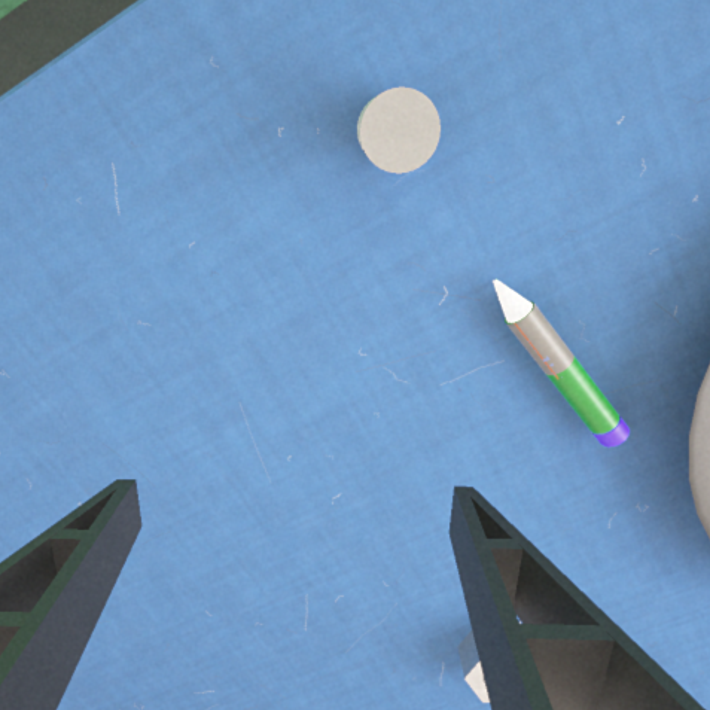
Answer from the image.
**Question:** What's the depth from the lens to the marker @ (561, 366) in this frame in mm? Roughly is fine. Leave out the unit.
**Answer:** 245

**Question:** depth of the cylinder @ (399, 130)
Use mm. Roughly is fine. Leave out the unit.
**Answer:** 184

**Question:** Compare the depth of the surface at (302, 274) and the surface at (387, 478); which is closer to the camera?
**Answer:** surface at (302, 274)

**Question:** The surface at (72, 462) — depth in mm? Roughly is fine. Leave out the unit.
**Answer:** 274

